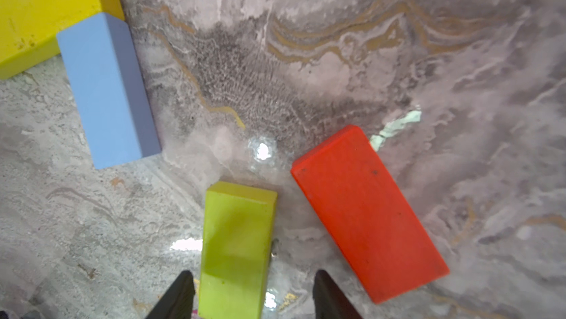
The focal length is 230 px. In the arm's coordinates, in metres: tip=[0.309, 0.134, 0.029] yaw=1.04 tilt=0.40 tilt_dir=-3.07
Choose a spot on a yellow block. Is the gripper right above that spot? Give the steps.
Yellow block: pixel (8, 28)
Spot straight below the gripper: (255, 275)
Offset right in the image ~ -0.122 m
Offset up in the image ~ 0.103 m
Image right, in the arm's axes = (cos(yaw), sin(yaw)) = (cos(1.04), sin(1.04)) = (0.506, 0.862)
Image up, in the arm's axes = (-sin(yaw), cos(yaw)) = (-0.862, 0.506)
Move = offset right * image right + offset up * image up = -0.122 * (0.506, 0.862) + 0.103 * (-0.862, 0.506) = (-0.151, -0.053) m
Target = tip + move = (0.309, 0.134) + (-0.151, -0.053) = (0.158, 0.081) m
Distance to move = sqrt((-0.151)**2 + (-0.053)**2) = 0.160 m
Lined up (within 0.02 m)? 0.160 >= 0.02, so no
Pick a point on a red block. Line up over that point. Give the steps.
Red block: pixel (343, 178)
Spot straight below the gripper: (255, 275)
Offset right in the image ~ 0.034 m
Offset up in the image ~ 0.043 m
Image right, in the arm's axes = (cos(yaw), sin(yaw)) = (cos(1.04), sin(1.04)) = (0.506, 0.862)
Image up, in the arm's axes = (-sin(yaw), cos(yaw)) = (-0.862, 0.506)
Move = offset right * image right + offset up * image up = 0.034 * (0.506, 0.862) + 0.043 * (-0.862, 0.506) = (-0.020, 0.051) m
Target = tip + move = (0.309, 0.134) + (-0.020, 0.051) = (0.289, 0.185) m
Distance to move = sqrt((-0.020)**2 + 0.051**2) = 0.055 m
Lined up before the move (within 0.02 m)? 0.055 >= 0.02, so no
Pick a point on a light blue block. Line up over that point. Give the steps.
Light blue block: pixel (96, 43)
Spot straight below the gripper: (255, 275)
Offset right in the image ~ -0.070 m
Offset up in the image ~ 0.093 m
Image right, in the arm's axes = (cos(yaw), sin(yaw)) = (cos(1.04), sin(1.04)) = (0.506, 0.862)
Image up, in the arm's axes = (-sin(yaw), cos(yaw)) = (-0.862, 0.506)
Move = offset right * image right + offset up * image up = -0.070 * (0.506, 0.862) + 0.093 * (-0.862, 0.506) = (-0.116, -0.013) m
Target = tip + move = (0.309, 0.134) + (-0.116, -0.013) = (0.193, 0.121) m
Distance to move = sqrt((-0.116)**2 + (-0.013)**2) = 0.117 m
Lined up before the move (within 0.02 m)? 0.117 >= 0.02, so no
